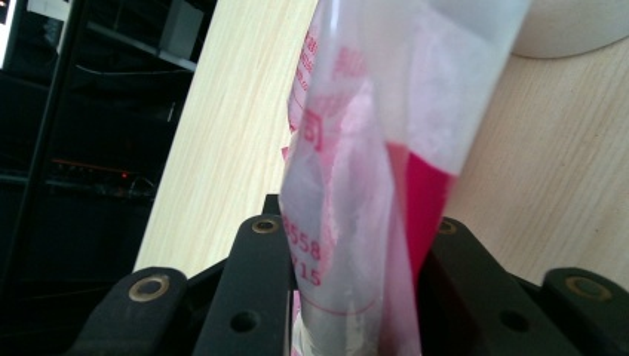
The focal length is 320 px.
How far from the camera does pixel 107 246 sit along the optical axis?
1.336 metres

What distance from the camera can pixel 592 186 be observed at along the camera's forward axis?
12.8cm

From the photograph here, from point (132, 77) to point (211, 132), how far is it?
5.183ft

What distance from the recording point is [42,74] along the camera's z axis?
154.3 centimetres

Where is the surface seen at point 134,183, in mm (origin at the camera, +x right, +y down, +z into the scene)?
(-967, 27, 1721)

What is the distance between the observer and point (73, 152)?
1498mm

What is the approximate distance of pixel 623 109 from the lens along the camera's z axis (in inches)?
4.92

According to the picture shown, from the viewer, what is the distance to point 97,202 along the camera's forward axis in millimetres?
1357

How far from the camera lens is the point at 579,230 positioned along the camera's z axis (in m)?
0.129

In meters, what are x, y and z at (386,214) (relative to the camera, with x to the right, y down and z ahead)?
(0.013, 0.007, 0.058)

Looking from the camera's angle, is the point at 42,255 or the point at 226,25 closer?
the point at 226,25

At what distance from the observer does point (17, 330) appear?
3.583 feet

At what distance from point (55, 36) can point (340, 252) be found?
76.53 inches

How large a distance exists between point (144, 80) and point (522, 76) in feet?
6.233

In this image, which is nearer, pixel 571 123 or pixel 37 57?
pixel 571 123

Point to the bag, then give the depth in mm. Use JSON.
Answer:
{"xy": [356, 149], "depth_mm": 58}

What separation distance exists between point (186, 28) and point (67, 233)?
106.0 centimetres

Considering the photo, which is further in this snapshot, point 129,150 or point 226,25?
point 129,150
